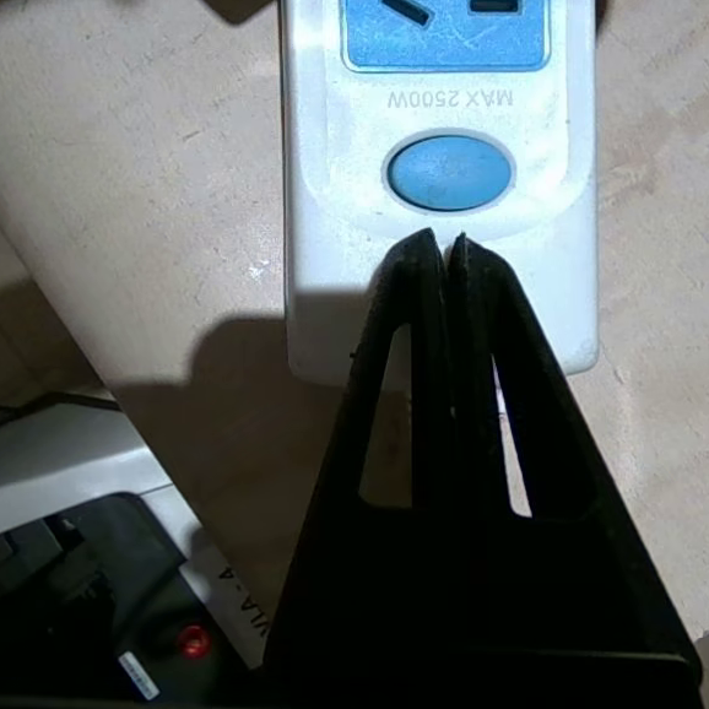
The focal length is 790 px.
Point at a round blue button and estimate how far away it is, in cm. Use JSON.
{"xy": [450, 172], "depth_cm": 13.2}
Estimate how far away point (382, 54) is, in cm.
13.0
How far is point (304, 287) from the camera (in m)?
0.133
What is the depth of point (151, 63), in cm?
16.4
